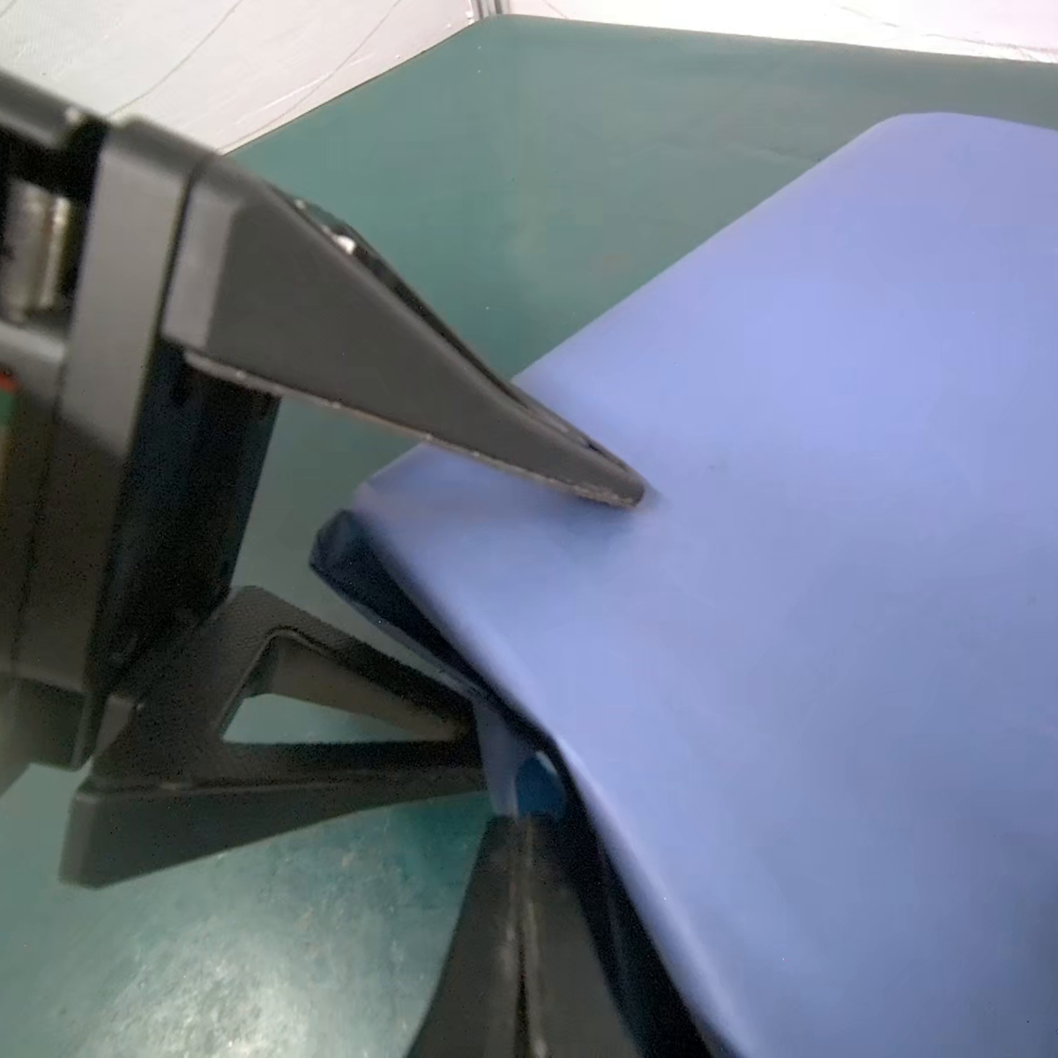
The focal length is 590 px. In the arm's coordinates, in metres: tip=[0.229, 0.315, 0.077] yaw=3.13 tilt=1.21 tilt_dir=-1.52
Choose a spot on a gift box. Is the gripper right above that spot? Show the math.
Gift box: at (346, 558)
Where the gripper would land: (508, 848)
Error right in the picture: about -0.036 m
Error up in the picture: about 0.057 m
Picture right, in the arm's axes = (cos(yaw), sin(yaw)) = (cos(3.13), sin(3.13)) = (-1.000, 0.012)
Picture up, in the arm's axes = (-sin(yaw), cos(yaw)) = (-0.012, -1.000)
Move = error right * picture right + error up * picture up = -0.036 * (-1.000, 0.012) + 0.057 * (-0.012, -1.000) = (0.035, -0.057) m
New position = tip + move = (0.229, 0.315) + (0.035, -0.057) = (0.264, 0.258) m
Distance to move = sqrt(0.035^2 + (-0.057)^2) = 0.067 m
Lined up (within 0.02 m)? 0.067 >= 0.02, so no
